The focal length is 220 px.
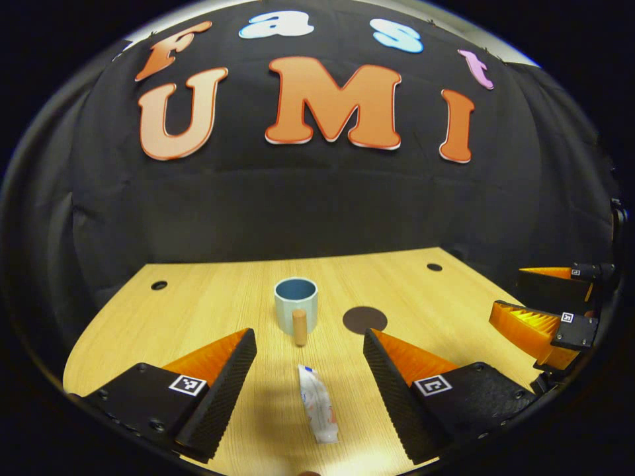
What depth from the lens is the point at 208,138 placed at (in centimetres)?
48.3

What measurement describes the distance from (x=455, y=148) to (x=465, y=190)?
0.635 feet

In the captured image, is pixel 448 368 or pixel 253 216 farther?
pixel 253 216

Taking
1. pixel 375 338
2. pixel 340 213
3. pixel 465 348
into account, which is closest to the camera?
pixel 375 338

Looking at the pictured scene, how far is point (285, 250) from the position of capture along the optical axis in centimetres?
66.5

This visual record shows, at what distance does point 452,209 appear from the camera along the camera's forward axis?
0.69m

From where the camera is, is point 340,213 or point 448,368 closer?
point 448,368

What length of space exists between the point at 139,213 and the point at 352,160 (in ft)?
2.37

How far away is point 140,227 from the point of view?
53.6cm

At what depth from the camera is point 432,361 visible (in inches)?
3.36

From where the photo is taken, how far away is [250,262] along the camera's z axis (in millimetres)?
655

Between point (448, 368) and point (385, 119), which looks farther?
point (385, 119)

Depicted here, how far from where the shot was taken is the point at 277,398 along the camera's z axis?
21.9cm

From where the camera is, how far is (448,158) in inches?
22.83

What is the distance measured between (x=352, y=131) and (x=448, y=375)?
24.77 inches

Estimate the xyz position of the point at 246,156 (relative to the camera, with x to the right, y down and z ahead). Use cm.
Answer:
(-19.8, -26.5, 53.5)

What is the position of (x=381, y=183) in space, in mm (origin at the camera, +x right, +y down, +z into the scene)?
(205, -196, 628)

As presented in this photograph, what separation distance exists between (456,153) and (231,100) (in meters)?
0.74

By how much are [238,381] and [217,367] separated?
0.02 meters

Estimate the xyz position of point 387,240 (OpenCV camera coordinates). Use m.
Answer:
(0.247, 0.011, 0.711)

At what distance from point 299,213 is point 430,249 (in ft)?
1.73

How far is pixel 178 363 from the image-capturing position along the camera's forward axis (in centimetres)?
7.9

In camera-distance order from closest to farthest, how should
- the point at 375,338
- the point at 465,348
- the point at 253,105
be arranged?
the point at 375,338 → the point at 465,348 → the point at 253,105
